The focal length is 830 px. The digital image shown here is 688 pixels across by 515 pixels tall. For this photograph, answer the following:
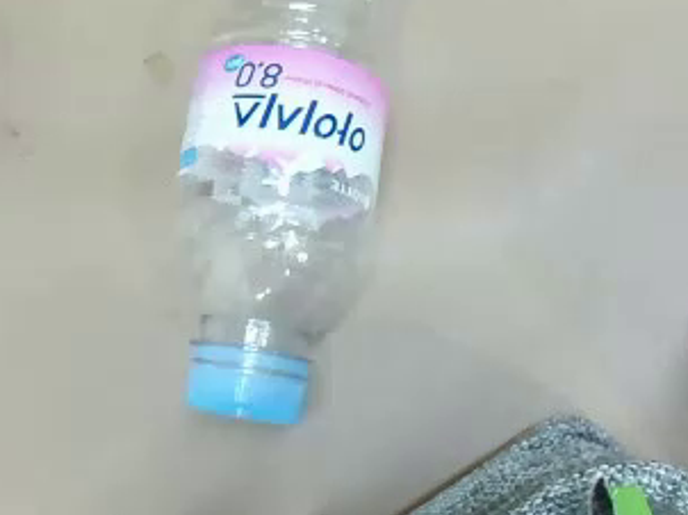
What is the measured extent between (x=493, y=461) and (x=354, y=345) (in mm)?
55

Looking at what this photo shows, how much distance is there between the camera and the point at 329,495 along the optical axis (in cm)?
24.3

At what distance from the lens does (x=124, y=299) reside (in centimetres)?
26.0

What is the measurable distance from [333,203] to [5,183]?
12.6 cm

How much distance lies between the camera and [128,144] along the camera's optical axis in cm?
26.9

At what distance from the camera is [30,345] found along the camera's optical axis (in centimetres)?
26.2

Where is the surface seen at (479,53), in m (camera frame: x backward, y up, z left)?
(-0.259, 0.065, -0.045)

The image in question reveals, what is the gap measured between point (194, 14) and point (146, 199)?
67mm

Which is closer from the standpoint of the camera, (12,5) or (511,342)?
(511,342)

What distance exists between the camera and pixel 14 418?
0.848 ft

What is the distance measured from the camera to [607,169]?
0.25m

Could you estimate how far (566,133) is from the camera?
0.25 metres

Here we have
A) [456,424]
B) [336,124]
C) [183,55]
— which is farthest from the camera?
[183,55]

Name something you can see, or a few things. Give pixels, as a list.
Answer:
- clear plastic bottle [288,185]

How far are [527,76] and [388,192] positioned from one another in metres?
0.06

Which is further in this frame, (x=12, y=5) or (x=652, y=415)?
(x=12, y=5)

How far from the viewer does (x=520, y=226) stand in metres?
0.25

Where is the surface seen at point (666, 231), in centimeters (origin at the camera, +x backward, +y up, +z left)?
(-24.4, 0.9, -10.0)
